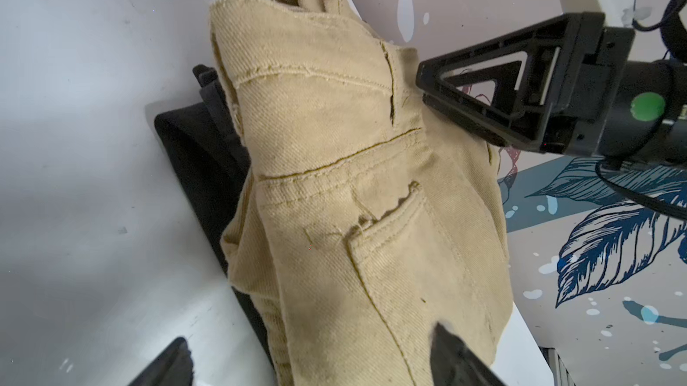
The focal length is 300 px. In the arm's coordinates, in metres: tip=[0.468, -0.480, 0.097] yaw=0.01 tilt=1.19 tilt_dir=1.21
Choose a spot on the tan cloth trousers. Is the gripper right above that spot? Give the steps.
Tan cloth trousers: pixel (365, 244)
Where the gripper would land: (209, 358)
Offset right in the picture ~ 0.025 m
Offset up in the picture ~ 0.038 m
Picture right, in the arm's axes = (cos(yaw), sin(yaw)) = (cos(0.01), sin(0.01)) = (1.000, 0.010)
Picture up, in the arm's axes = (-sin(yaw), cos(yaw)) = (-0.010, 1.000)
Move = offset right * picture right + offset up * picture up = 0.025 * (1.000, 0.010) + 0.038 * (-0.010, 1.000) = (0.025, 0.038) m
New position = tip + move = (0.468, -0.480) + (0.025, 0.038) = (0.493, -0.442) m
Length of the move = sqrt(0.025**2 + 0.038**2) = 0.045 m
Lined up (within 0.02 m)? 0.045 >= 0.02, so no
